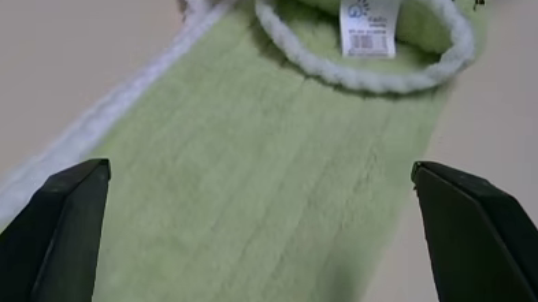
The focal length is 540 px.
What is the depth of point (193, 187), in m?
0.186
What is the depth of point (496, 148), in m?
0.211
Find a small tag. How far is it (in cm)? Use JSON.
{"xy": [366, 22], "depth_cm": 23.7}
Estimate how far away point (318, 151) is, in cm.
19.9
